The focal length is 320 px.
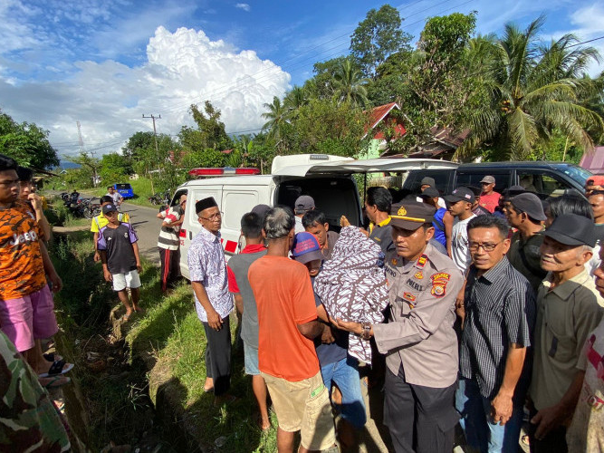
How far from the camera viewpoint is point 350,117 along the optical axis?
13.4 meters

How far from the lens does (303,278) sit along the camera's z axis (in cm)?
182

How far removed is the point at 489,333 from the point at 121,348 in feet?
14.5

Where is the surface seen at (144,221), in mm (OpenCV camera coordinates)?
(-7441, -231, 14906)

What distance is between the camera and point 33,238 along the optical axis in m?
2.54

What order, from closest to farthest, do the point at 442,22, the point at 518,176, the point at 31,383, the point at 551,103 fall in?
the point at 31,383, the point at 518,176, the point at 442,22, the point at 551,103

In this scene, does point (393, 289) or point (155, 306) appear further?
point (155, 306)

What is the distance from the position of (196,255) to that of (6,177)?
146cm

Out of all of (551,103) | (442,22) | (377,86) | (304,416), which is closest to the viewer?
(304,416)

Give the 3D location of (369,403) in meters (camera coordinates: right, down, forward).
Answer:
(0.61, 1.61, 2.89)

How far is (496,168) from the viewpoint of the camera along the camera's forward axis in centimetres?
539

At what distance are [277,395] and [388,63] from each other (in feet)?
105

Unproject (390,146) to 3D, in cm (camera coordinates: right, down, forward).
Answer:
(305, -276, 1099)

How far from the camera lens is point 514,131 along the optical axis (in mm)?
11851

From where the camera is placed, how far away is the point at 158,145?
28.9 meters

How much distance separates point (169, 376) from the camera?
3408mm

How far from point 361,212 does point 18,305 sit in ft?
12.8

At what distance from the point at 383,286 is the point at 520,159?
41.9 ft

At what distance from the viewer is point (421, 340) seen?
1.79 m

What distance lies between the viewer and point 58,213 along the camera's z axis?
14.4 meters

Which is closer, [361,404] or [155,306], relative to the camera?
[361,404]

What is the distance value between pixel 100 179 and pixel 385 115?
141ft

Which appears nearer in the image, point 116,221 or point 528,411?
point 528,411
